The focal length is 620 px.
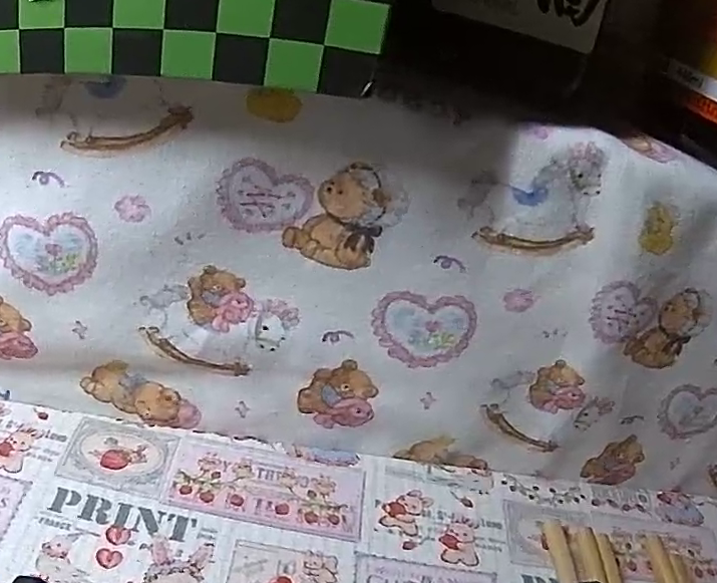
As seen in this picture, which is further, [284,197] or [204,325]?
[204,325]

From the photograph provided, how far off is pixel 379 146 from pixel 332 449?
12.6 centimetres

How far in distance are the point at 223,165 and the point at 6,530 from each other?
0.143 m

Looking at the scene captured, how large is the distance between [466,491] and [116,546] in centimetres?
14.0

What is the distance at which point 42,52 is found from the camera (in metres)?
0.139

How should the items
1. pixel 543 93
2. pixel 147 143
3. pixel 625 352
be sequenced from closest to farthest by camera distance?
pixel 147 143 < pixel 543 93 < pixel 625 352

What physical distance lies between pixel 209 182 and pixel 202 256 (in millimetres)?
27

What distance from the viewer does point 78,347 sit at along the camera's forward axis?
0.214 metres

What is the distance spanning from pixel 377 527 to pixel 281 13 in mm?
175

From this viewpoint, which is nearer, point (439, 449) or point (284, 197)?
point (284, 197)

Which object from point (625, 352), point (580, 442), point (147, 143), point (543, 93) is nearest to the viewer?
point (147, 143)

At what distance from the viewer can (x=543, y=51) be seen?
196 millimetres

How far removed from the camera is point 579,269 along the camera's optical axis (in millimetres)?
206

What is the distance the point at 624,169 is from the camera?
187mm

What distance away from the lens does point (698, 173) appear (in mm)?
192

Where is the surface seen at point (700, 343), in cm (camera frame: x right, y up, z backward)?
(14.1, -1.5, -22.5)

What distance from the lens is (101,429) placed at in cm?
22.5

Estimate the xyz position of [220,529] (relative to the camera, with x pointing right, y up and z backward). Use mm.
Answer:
(-48, -82, -199)

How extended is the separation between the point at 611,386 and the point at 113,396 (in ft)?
0.654

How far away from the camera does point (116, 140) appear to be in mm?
174

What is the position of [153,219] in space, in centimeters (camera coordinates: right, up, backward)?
(-6.5, 2.5, -18.9)

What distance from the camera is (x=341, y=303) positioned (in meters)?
0.213

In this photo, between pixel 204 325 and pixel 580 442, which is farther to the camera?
pixel 580 442
